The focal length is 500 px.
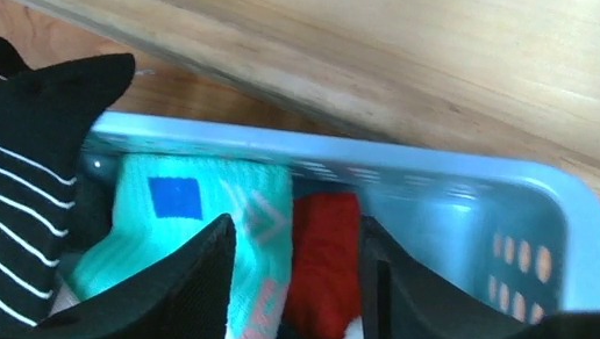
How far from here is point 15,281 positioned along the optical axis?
0.164m

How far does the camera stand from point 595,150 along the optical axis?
18.2 cm

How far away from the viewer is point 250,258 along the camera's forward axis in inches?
6.08

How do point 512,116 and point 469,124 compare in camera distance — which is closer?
point 469,124

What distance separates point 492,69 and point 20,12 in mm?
217

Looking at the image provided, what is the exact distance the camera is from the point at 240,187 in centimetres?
15.8

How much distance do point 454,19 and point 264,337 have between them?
13.9 cm

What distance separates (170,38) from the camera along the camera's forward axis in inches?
6.36

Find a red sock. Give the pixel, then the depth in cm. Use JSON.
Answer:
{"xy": [323, 259], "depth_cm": 18.0}

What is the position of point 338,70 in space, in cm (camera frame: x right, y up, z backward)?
(1.2, 3.1, -15.6)

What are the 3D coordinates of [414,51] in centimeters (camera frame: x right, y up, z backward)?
(4.6, 4.7, -19.8)

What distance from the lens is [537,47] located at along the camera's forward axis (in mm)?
188

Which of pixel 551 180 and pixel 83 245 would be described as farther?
pixel 83 245

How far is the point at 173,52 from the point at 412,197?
0.101 metres

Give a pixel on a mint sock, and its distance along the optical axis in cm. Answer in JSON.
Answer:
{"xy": [178, 211], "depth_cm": 18.0}

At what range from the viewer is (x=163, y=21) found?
0.163 metres

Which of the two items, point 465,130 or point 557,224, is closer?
point 557,224

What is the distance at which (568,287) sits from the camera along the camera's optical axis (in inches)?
4.22
